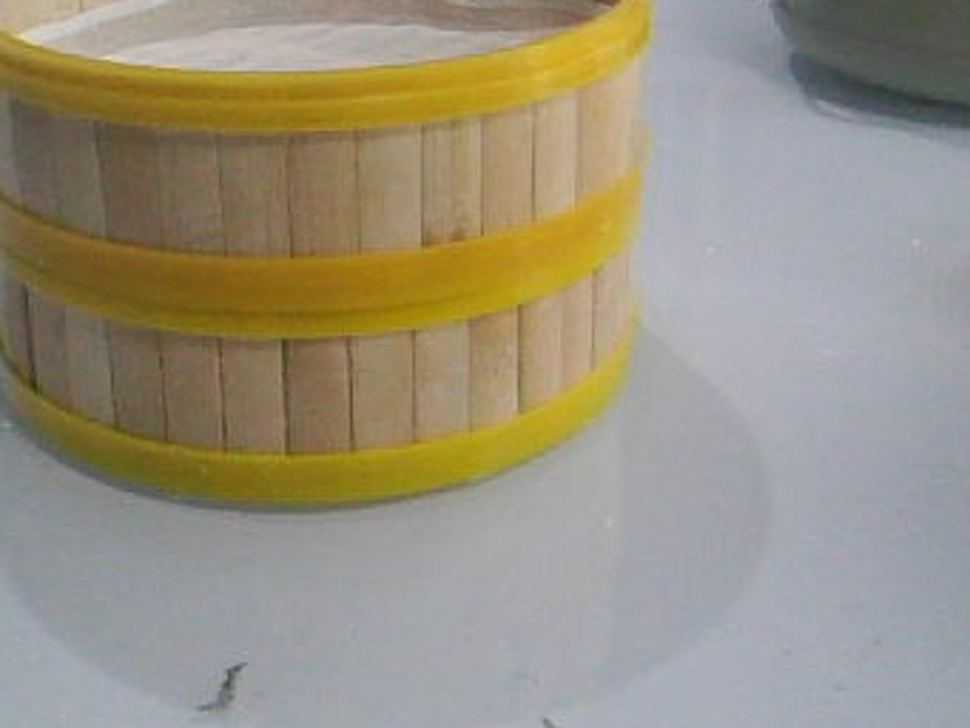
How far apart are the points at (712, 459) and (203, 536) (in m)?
0.16
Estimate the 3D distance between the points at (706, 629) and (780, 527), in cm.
5.4
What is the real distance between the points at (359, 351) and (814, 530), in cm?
13.9
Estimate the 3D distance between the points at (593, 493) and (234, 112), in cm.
15.6
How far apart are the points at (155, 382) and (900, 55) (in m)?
0.45
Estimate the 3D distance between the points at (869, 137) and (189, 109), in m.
0.43
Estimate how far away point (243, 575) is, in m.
0.38
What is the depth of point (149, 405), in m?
0.40
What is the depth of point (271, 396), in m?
0.39
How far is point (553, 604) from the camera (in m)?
0.37
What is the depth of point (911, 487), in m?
0.41
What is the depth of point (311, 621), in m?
0.36
